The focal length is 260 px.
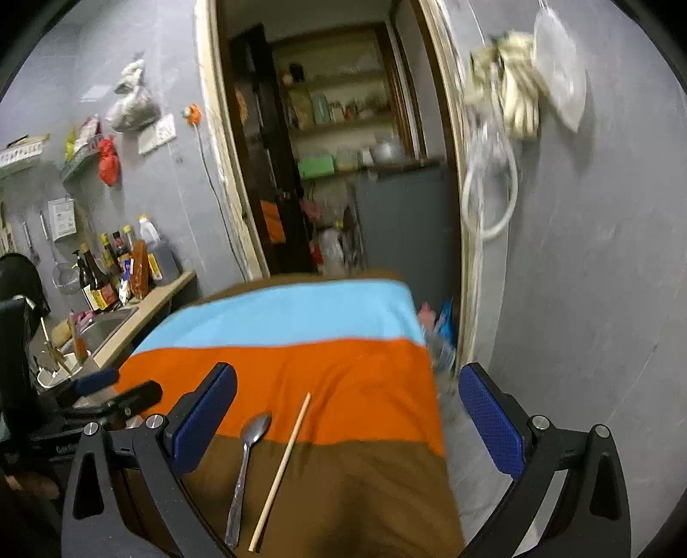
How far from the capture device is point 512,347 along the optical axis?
77.9 cm

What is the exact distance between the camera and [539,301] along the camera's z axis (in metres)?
0.589

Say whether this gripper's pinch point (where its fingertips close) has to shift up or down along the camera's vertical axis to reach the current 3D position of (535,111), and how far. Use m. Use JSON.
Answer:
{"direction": "up", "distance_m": 0.439}

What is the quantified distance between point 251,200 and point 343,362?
0.683 meters

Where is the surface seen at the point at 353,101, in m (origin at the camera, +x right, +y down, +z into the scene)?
(0.058, -1.406, 1.620)

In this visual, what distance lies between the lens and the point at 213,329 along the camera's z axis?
423 mm

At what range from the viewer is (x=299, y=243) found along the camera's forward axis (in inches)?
62.86

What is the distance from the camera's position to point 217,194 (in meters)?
0.707

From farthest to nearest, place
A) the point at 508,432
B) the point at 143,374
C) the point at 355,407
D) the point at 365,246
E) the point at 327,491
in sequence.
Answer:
the point at 365,246, the point at 143,374, the point at 355,407, the point at 327,491, the point at 508,432

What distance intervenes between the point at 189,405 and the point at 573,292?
2.209 feet

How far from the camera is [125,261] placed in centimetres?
73.3

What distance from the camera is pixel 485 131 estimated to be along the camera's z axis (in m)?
0.474

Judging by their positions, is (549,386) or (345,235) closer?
(549,386)

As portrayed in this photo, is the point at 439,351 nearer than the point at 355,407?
No

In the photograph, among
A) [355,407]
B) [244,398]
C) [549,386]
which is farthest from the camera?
[549,386]

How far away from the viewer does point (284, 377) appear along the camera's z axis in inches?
12.40

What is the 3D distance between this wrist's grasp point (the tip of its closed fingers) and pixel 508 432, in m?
0.084

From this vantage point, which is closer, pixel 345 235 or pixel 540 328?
pixel 540 328

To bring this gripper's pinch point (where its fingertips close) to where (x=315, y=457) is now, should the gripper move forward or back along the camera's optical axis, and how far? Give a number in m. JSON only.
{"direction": "forward", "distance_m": 0.083}

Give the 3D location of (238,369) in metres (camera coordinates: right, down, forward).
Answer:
(-0.149, 0.111, 0.335)

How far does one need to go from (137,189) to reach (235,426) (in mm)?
906

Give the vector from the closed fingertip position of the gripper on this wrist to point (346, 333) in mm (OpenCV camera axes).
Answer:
(0, 27, 244)

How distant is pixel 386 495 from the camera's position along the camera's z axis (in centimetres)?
16.9

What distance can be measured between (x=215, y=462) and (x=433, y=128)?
1643 millimetres

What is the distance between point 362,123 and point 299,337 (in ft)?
6.266

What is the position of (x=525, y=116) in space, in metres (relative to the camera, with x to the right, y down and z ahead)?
(0.400, -0.384, 0.388)

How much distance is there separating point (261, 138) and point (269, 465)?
1614 mm
